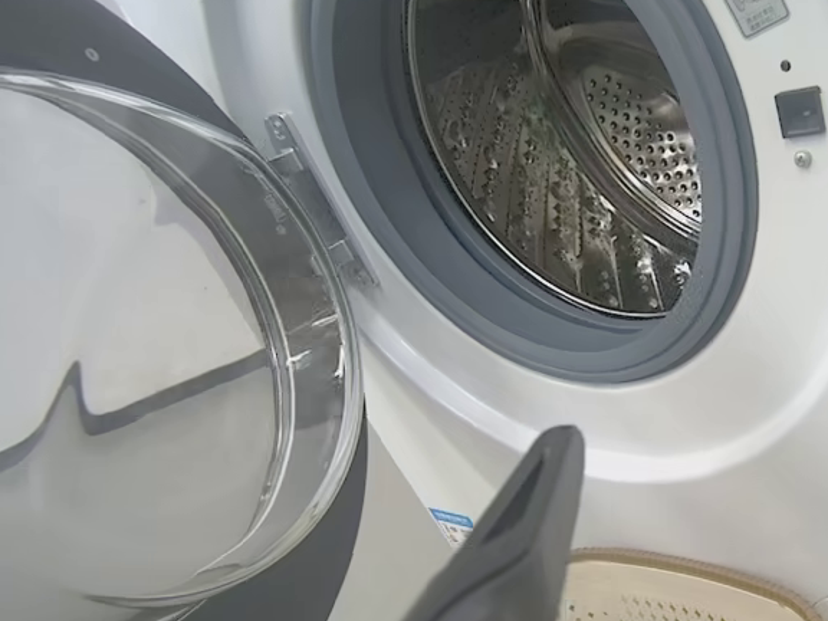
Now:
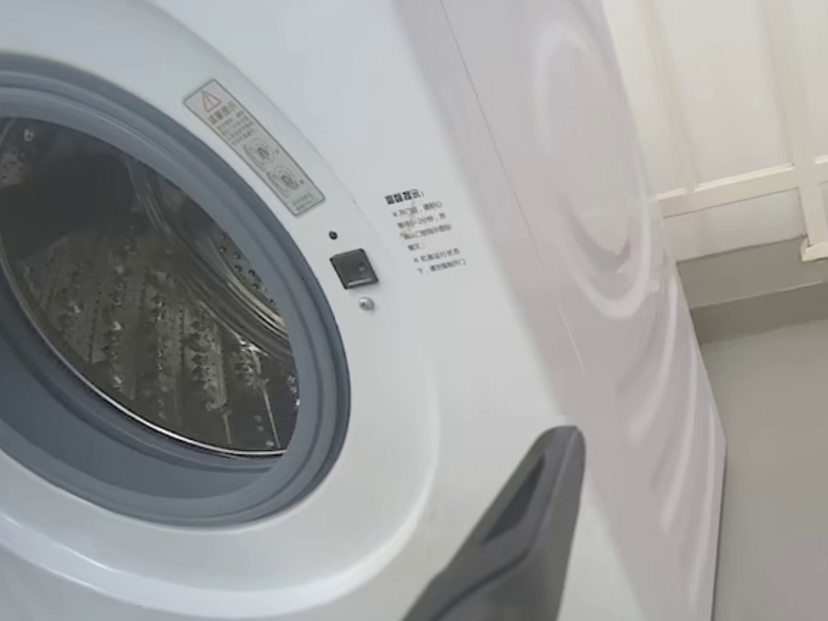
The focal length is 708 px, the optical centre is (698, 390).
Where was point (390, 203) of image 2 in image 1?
out of view
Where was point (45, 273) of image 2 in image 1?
[442, 103]
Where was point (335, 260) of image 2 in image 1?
[780, 99]
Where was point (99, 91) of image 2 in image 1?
out of view
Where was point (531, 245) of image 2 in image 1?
out of view
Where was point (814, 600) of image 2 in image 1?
out of view
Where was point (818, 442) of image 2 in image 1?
out of view
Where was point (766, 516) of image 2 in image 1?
out of view
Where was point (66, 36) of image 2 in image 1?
out of view
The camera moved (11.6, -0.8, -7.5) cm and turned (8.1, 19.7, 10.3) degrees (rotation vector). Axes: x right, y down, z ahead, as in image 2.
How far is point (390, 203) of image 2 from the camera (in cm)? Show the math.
Same point in image 1: out of view, so can't triangulate
Estimated depth ≈ 38.3 cm
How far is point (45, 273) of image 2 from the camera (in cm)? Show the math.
Same point in image 1: (442, 103)
Lens distortion: too large to triangulate
Estimated depth ≈ 65.5 cm
